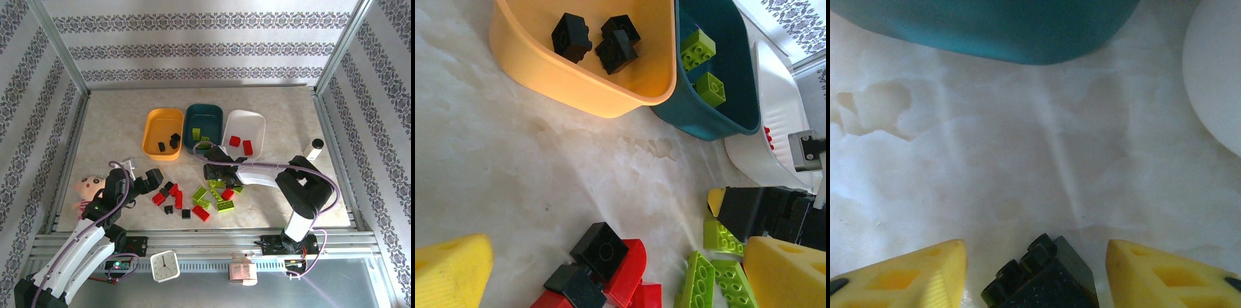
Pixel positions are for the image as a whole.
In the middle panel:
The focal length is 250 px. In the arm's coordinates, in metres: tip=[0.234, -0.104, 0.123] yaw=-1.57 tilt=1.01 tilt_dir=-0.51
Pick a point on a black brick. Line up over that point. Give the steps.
Black brick: at (601, 250)
Spot straight below the gripper: (520, 250)
Error right in the image ≈ 0.053 m
Error up in the image ≈ 0.001 m
Image right, in the arm's axes = (cos(yaw), sin(yaw)) = (cos(-1.57), sin(-1.57)) = (0.001, -1.000)
Image up, in the arm's axes = (-sin(yaw), cos(yaw)) = (1.000, 0.001)
Move = error right * image right + error up * image up = 0.053 * (0.001, -1.000) + 0.001 * (1.000, 0.001) = (0.001, -0.053) m
Goal = tip + move = (0.234, -0.104) + (0.001, -0.053) = (0.235, -0.157) m
Distance to move = sqrt(0.001^2 + (-0.053)^2) = 0.053 m
Lined up to begin with (within 0.02 m)? 0.053 >= 0.02, so no
